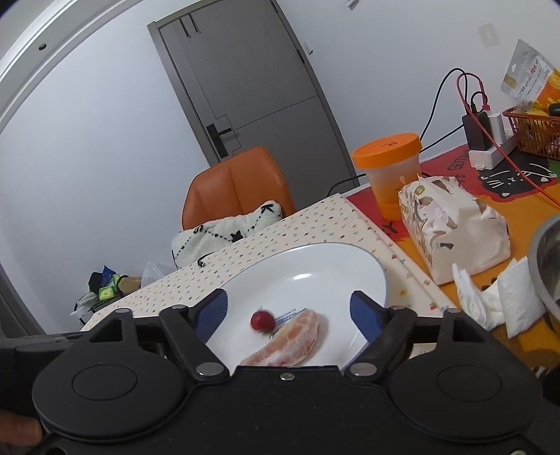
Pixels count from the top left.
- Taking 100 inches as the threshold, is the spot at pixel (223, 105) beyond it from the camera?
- no
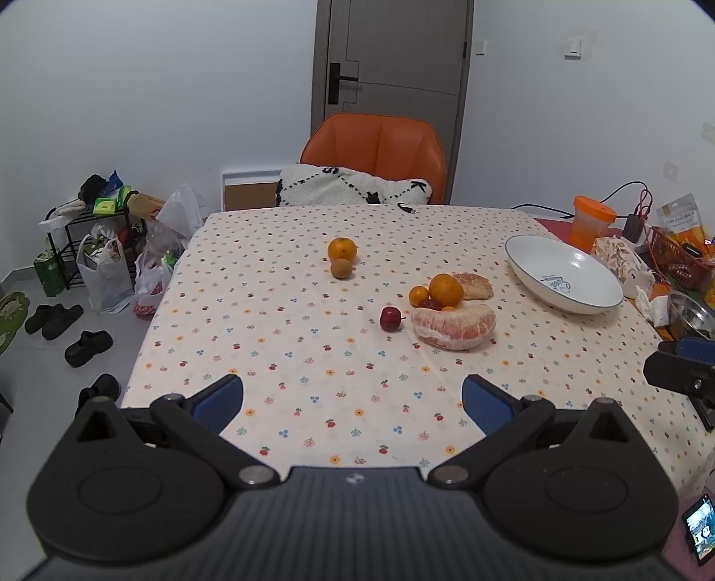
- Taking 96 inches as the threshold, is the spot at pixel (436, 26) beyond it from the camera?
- no
